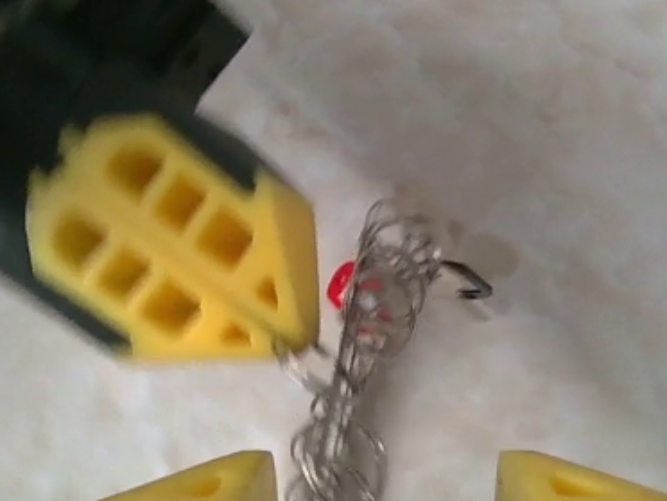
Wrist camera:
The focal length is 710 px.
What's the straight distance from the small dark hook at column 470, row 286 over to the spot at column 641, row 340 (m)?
0.072 m.
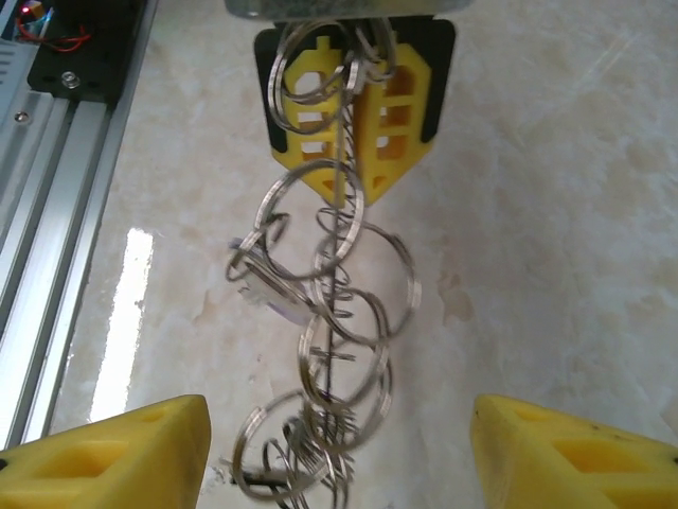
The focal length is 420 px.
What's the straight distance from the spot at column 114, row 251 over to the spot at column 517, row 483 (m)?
0.309 m.
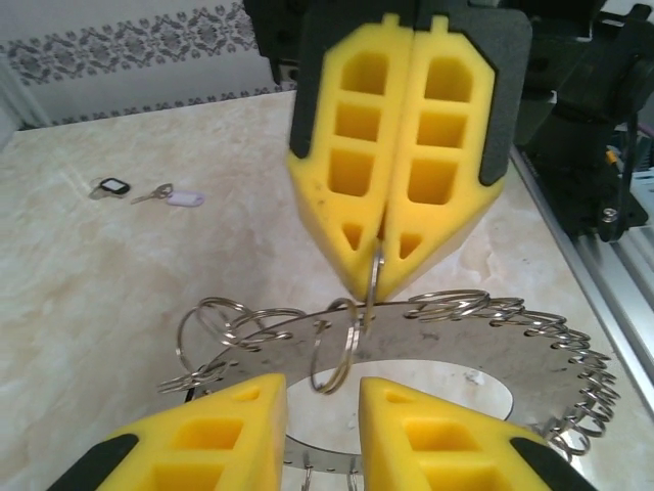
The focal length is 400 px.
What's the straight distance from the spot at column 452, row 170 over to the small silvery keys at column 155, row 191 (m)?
0.463 m.
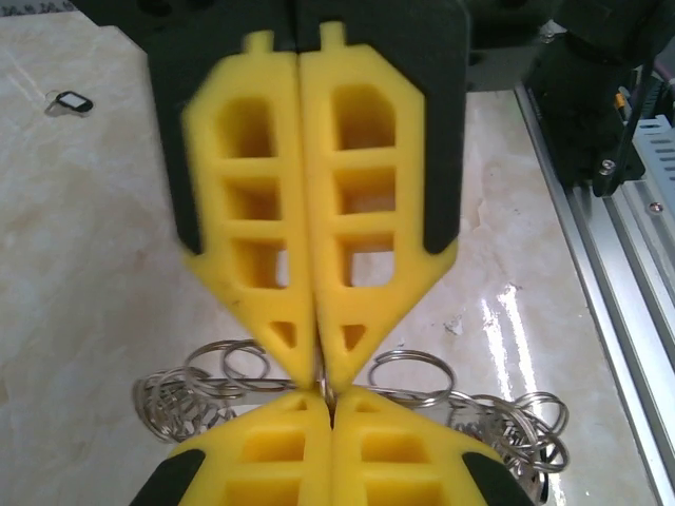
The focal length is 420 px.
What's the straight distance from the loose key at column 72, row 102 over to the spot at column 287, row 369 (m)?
0.509 m.
